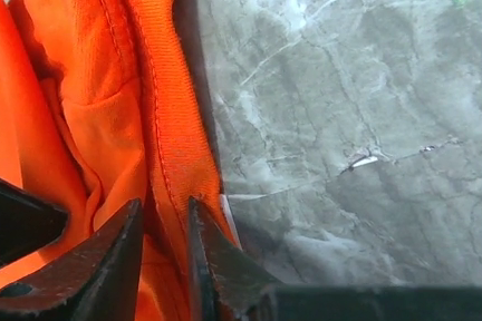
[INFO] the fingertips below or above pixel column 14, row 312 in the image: above
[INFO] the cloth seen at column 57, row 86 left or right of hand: left
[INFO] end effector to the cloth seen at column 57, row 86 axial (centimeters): 5
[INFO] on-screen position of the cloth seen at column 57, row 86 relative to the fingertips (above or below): above
